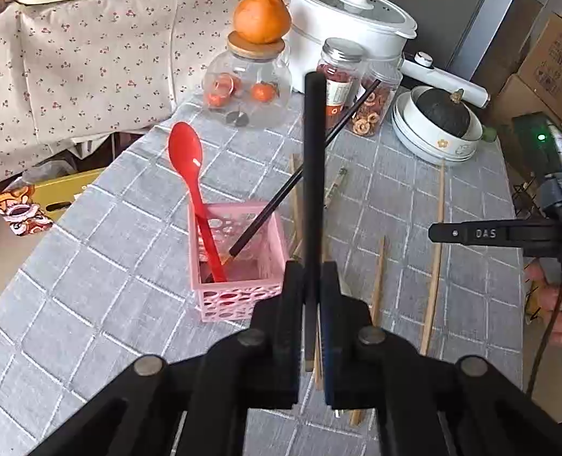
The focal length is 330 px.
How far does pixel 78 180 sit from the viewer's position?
52.0cm

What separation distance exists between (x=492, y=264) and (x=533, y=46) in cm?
94.8

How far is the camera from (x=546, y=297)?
18.0cm

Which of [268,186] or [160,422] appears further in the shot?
[268,186]

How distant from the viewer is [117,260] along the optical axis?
32.5cm

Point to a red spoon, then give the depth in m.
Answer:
[187, 156], 0.246 m

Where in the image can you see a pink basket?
[265, 275]

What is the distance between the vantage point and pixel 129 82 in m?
0.54

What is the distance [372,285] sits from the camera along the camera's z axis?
37.2 cm

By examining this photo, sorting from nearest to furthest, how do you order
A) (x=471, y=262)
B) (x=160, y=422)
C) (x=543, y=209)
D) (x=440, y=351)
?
(x=160, y=422) < (x=543, y=209) < (x=440, y=351) < (x=471, y=262)

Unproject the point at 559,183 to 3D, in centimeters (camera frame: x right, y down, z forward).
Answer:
(17.9, -2.3, 15.8)

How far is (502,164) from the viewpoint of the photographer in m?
0.57

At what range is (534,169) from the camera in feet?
0.58

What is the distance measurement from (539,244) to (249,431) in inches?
10.88

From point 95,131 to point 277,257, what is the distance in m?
0.47

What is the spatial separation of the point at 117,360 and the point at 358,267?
281 mm

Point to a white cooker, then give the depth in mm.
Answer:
[352,21], 409 mm

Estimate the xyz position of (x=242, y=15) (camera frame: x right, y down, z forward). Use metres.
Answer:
(-0.056, -0.269, 0.360)

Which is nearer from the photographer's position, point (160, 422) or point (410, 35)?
point (160, 422)

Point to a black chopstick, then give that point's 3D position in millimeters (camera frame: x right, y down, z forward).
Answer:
[314, 151], at (8, -18, 78)

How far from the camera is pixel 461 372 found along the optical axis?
62 mm
